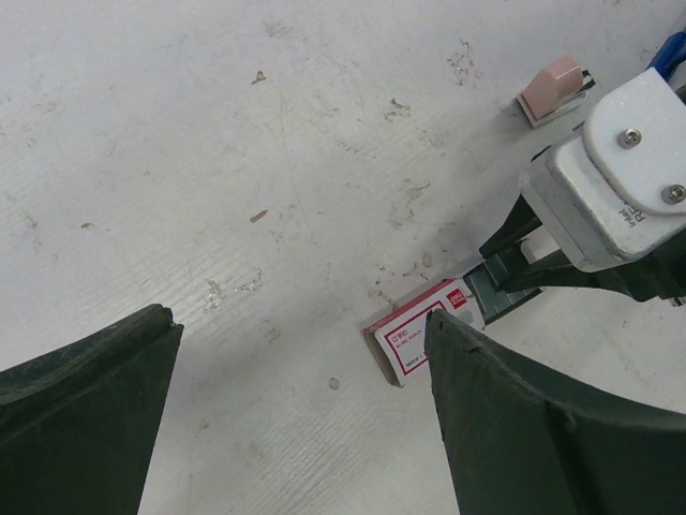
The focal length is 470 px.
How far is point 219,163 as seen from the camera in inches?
11.03

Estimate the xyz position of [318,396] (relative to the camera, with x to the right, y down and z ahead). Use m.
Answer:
(-0.015, 0.082, 0.271)

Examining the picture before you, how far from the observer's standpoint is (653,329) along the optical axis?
0.350 m

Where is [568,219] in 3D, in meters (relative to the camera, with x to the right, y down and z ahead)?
(0.070, -0.012, 0.149)

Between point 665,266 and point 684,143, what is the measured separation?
0.117 feet

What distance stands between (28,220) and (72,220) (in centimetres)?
2.2

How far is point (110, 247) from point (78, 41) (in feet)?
0.422

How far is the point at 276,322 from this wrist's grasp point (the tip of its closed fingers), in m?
0.128

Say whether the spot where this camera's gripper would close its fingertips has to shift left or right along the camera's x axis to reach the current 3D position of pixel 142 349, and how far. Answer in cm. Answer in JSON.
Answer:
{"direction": "left", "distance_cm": 3.7}

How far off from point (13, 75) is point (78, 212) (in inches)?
3.53

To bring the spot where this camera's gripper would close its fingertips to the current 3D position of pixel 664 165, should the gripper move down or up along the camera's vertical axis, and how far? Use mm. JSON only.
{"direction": "up", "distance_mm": 45}

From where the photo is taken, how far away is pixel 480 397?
0.325 feet

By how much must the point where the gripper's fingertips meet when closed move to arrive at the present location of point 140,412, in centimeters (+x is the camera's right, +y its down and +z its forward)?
(-3.7, 2.1, -3.4)

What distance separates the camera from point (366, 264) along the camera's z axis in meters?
0.295

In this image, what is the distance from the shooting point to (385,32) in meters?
0.333

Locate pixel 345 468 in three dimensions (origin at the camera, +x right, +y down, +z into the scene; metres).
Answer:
(0.001, 0.123, 0.268)

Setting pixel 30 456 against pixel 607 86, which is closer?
pixel 30 456

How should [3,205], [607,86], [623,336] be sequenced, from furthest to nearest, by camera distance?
[607,86]
[623,336]
[3,205]

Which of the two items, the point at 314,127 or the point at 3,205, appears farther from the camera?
the point at 314,127

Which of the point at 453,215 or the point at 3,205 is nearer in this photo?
the point at 3,205

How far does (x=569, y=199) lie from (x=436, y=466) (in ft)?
0.663

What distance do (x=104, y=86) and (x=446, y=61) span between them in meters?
0.233

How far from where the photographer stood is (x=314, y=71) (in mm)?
311

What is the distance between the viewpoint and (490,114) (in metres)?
0.345

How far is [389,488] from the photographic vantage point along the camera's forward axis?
0.273 meters

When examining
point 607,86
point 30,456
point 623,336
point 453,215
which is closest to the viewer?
point 30,456

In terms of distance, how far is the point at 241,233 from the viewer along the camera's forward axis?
276 mm
